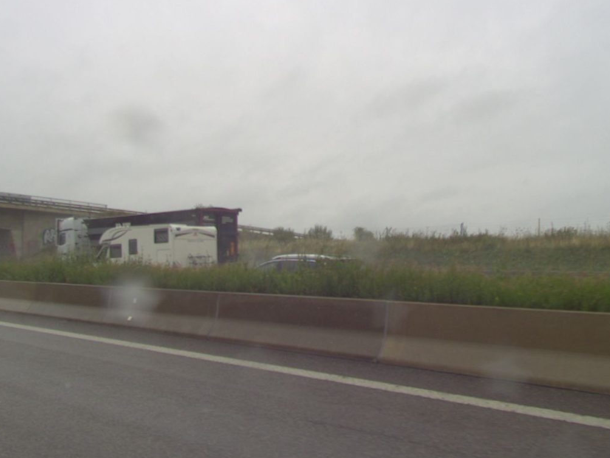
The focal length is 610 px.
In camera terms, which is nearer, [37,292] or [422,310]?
[422,310]

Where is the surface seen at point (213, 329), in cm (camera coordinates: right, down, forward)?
(-157, 169, 1039)

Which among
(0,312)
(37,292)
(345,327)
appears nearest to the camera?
(345,327)

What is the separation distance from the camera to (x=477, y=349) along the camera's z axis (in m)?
7.21

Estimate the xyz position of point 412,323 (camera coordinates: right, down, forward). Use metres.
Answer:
(1.42, 1.20, 7.90)

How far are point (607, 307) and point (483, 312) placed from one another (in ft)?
4.60

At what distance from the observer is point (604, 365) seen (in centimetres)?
633

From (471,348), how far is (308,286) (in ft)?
12.2

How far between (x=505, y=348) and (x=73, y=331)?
30.6ft

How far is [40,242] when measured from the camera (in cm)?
6955

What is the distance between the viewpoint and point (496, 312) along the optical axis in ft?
24.0

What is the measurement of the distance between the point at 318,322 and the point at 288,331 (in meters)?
0.62

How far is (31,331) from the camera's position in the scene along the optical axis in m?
13.1

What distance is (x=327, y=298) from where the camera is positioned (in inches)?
390

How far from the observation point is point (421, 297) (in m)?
8.30

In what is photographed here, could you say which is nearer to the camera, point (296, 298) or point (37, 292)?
point (296, 298)

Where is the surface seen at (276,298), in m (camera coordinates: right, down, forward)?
(-0.48, 1.16, 10.30)

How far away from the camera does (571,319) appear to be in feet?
23.4

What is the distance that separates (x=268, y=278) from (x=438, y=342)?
3841 mm

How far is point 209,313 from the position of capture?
10610 mm

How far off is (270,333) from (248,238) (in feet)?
46.3

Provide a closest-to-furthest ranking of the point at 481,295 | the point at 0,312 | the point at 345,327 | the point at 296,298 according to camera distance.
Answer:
the point at 481,295 < the point at 345,327 < the point at 296,298 < the point at 0,312
